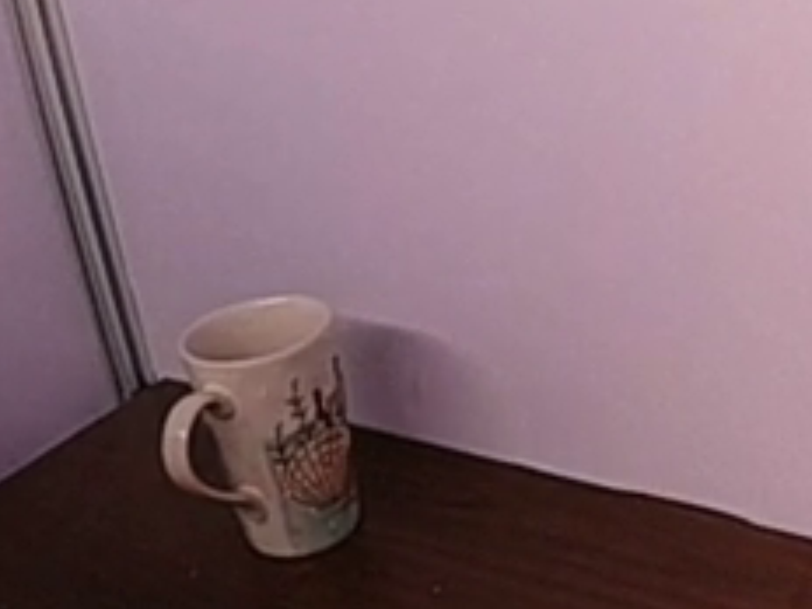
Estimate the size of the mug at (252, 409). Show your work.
Actual size: about 15.4 cm
Edge pixels: (241, 305), (269, 555)
Size in the image = sqrt((269 - 241)^2 + (555 - 305)^2) = 252 px
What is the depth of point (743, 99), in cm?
56.2
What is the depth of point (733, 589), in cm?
63.0
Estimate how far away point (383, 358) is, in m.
0.812
